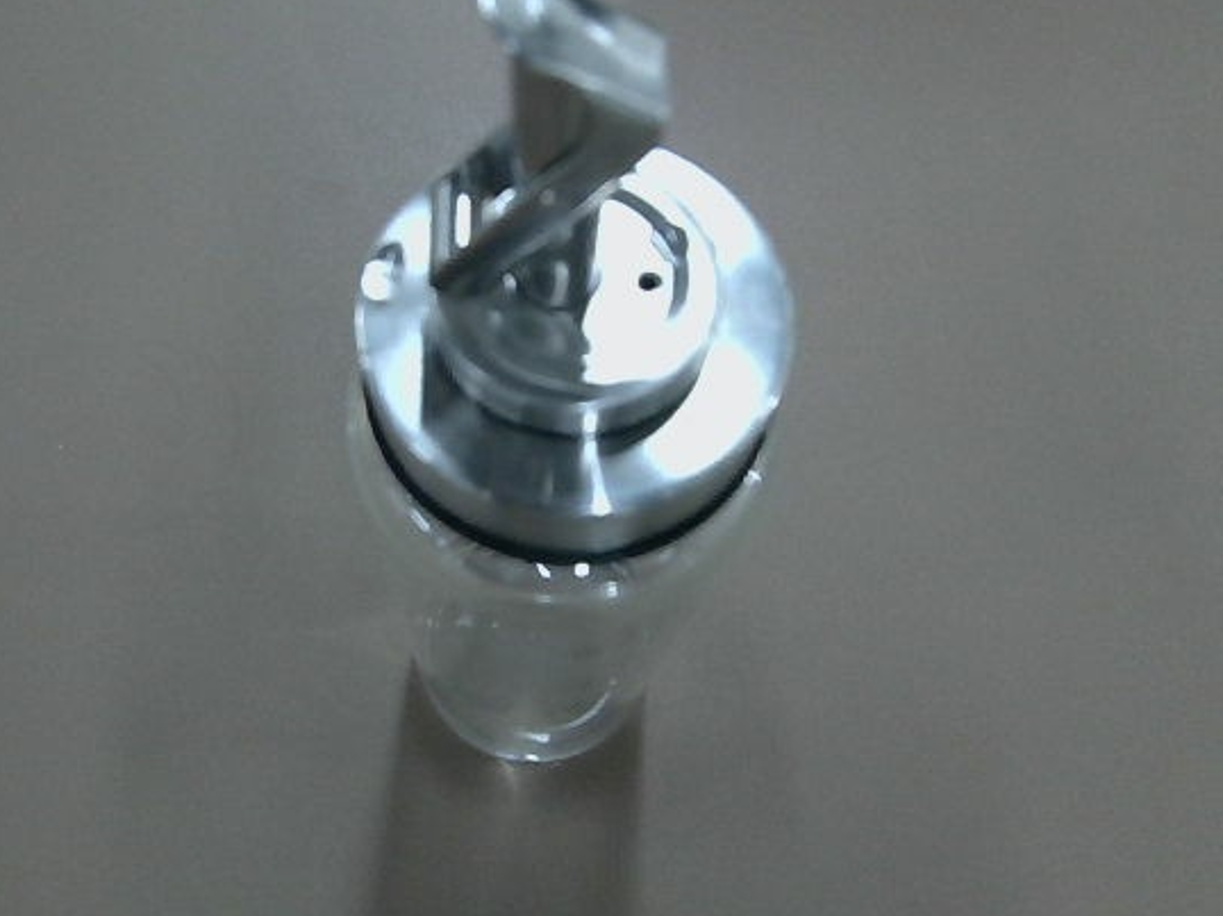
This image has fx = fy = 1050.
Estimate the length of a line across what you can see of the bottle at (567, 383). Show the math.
True size ≈ 5.3 cm
Opposite edges: (358, 296), (761, 465)
Size in the image = √((761 − 358)² + (465 − 296)²) = 437 px
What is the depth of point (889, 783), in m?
0.260
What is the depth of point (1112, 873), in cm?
25.2
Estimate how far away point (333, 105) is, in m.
0.339
